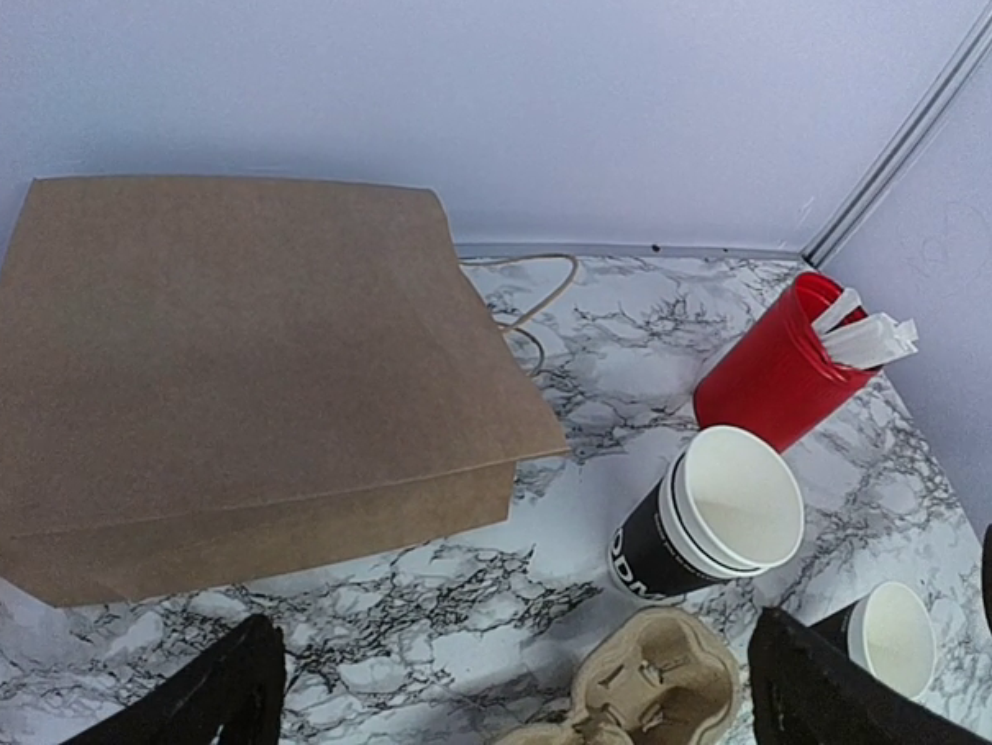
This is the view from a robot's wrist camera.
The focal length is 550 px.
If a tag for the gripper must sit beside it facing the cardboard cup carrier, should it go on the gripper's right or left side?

right

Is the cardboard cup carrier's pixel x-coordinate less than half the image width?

no

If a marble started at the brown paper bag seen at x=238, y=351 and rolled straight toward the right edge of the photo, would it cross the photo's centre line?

yes

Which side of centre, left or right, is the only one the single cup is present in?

right

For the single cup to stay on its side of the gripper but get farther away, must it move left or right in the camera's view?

right

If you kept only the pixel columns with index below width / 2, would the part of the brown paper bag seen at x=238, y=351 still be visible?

yes

